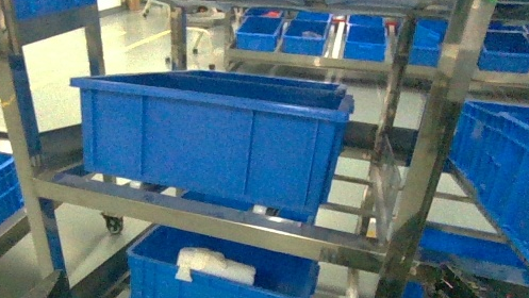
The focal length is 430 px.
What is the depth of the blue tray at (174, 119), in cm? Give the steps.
Physical size ≈ 44.7 cm
Edge pixels: (82, 101), (338, 153)
Size in pixels = √((338 - 82)² + (153 - 101)²) = 261 px
Distance = focal length · physical size / size in pixels = 430 · 44.7 / 261 = 73.6 cm
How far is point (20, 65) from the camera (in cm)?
71.2
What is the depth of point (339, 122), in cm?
62.3
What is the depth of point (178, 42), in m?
1.336
